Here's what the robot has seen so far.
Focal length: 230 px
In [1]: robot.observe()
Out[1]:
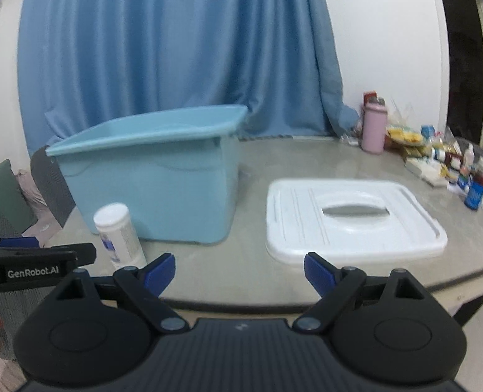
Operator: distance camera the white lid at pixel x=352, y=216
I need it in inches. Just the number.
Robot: 14.2
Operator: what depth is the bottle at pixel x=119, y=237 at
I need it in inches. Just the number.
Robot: 9.6
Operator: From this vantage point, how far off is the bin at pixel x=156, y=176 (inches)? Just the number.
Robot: 10.9
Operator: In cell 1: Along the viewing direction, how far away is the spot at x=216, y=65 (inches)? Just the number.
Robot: 28.0
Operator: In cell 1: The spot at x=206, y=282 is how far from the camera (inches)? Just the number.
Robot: 10.7
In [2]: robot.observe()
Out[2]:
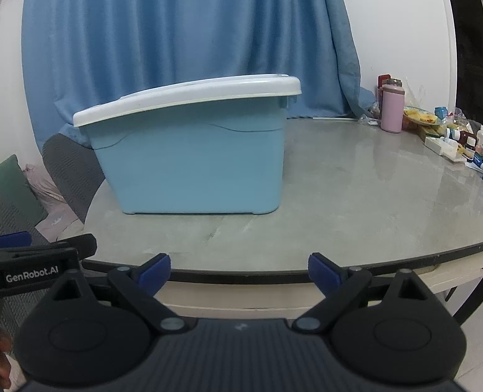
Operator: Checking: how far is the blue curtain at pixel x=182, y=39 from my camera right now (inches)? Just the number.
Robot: 28.2
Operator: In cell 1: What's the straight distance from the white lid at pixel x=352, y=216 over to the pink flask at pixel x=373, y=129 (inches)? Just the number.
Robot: 18.2
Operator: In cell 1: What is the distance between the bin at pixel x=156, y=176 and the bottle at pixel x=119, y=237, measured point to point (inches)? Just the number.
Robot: 3.5
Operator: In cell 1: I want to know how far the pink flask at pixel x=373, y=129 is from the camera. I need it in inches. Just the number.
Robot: 25.7
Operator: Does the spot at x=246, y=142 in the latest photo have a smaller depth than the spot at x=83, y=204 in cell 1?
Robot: Yes
